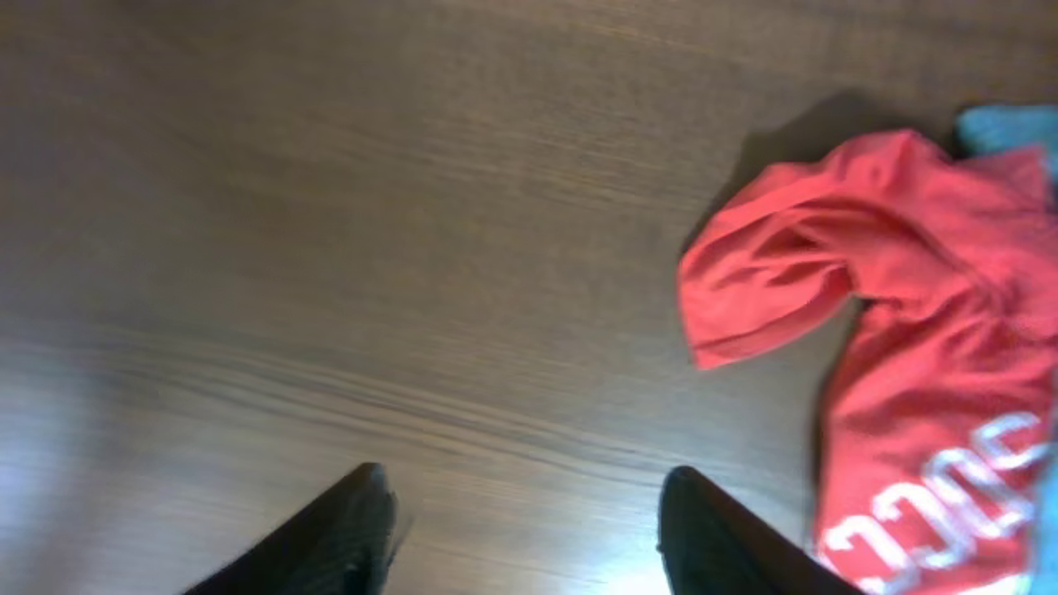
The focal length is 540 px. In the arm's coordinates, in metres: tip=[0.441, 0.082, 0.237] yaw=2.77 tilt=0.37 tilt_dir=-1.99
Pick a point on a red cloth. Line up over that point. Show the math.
Red cloth: pixel (919, 232)
Spot straight below the gripper: (519, 330)
Offset right in the image: about 0.232 m
Offset up in the image: about 0.063 m
Image right, in the arm's axes = (cos(yaw), sin(yaw)) = (cos(2.77), sin(2.77)) = (-0.932, 0.363)
Image up, in the arm's axes = (-sin(yaw), cos(yaw)) = (-0.363, -0.932)
Move = offset right * image right + offset up * image up = 0.232 * (-0.932, 0.363) + 0.063 * (-0.363, -0.932) = (-0.239, 0.025) m
New position = tip + move = (0.441, 0.082) + (-0.239, 0.025) = (0.202, 0.107) m
Length of the move = sqrt((-0.239)^2 + 0.025^2) = 0.240 m
Lined up before the move (within 0.02 m)? 0.240 >= 0.02, so no
